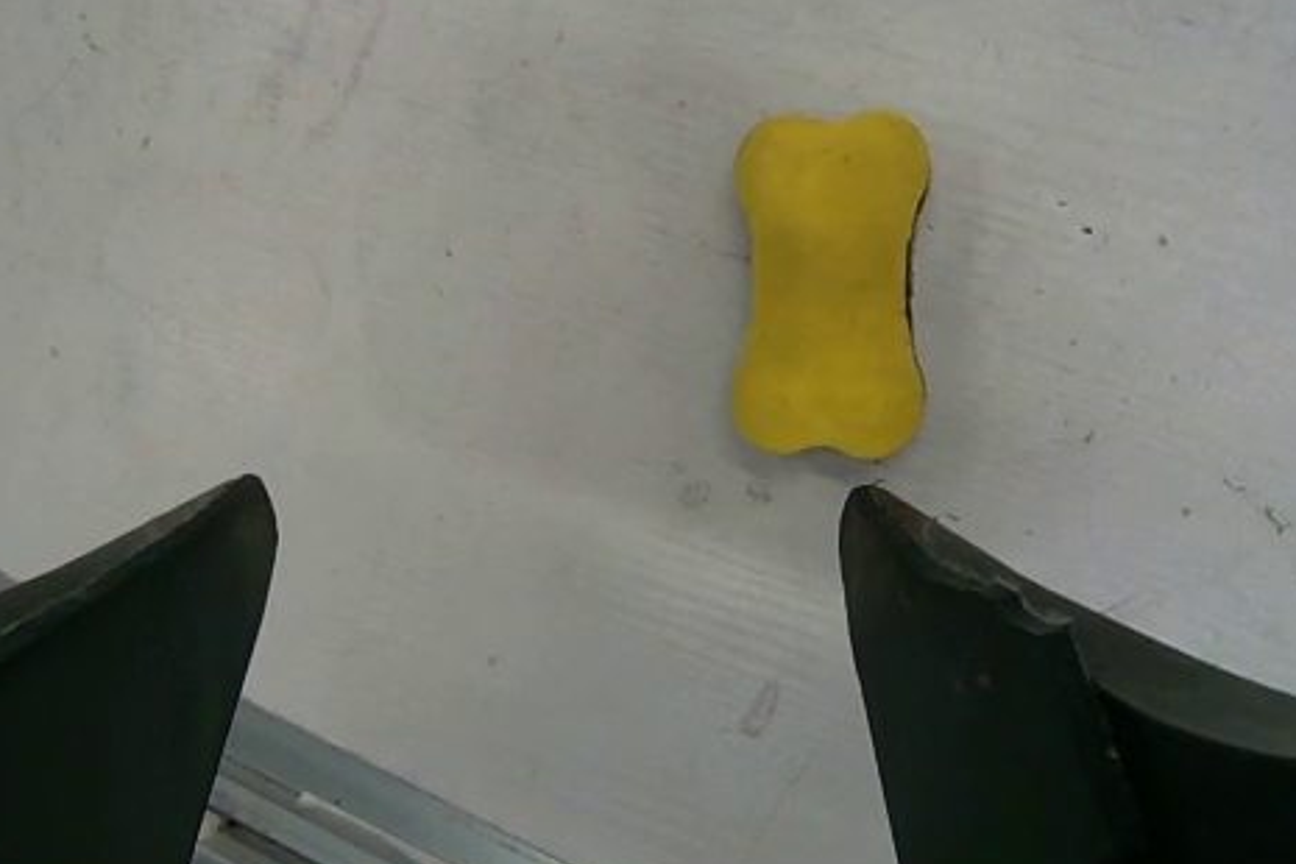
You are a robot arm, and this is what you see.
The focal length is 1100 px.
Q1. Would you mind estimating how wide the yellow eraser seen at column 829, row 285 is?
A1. 3.3 centimetres

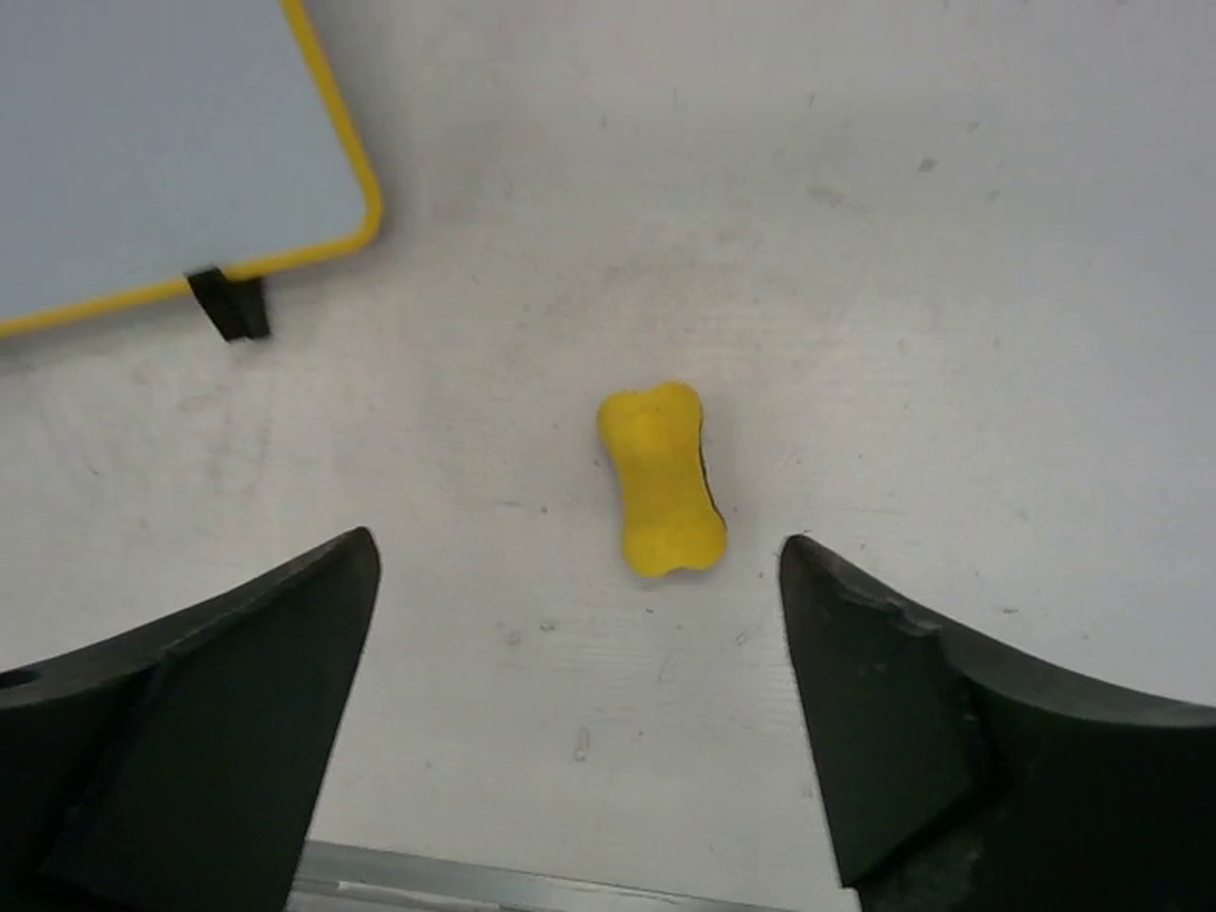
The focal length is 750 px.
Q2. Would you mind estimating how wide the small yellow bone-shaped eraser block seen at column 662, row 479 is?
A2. 3.3 centimetres

